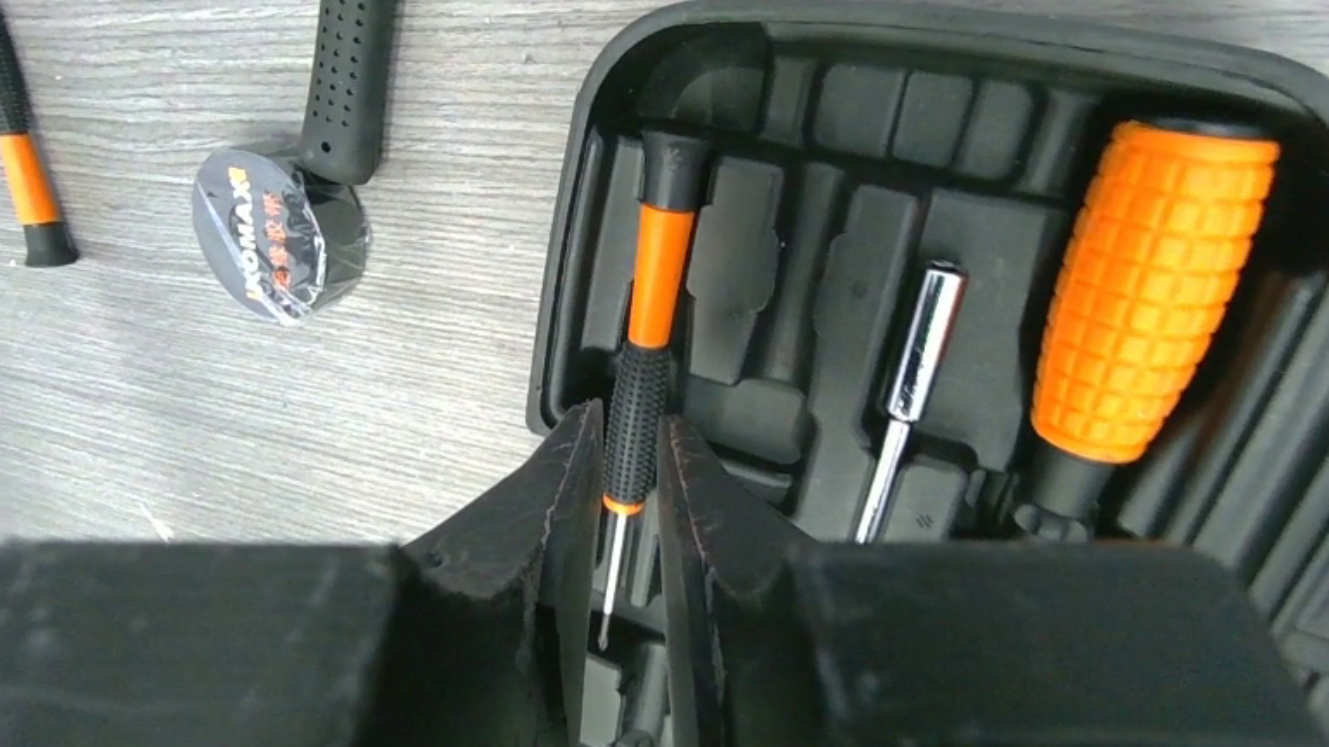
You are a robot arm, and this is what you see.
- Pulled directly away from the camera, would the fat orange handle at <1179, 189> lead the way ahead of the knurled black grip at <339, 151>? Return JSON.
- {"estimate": "no"}
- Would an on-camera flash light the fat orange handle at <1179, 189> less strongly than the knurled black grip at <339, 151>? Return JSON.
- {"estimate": "no"}
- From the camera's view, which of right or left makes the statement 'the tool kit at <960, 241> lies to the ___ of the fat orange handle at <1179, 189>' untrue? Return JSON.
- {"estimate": "right"}
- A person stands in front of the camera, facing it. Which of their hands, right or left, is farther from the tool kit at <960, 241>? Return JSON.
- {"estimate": "right"}
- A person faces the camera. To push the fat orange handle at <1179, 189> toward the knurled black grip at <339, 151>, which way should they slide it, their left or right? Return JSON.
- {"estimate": "right"}
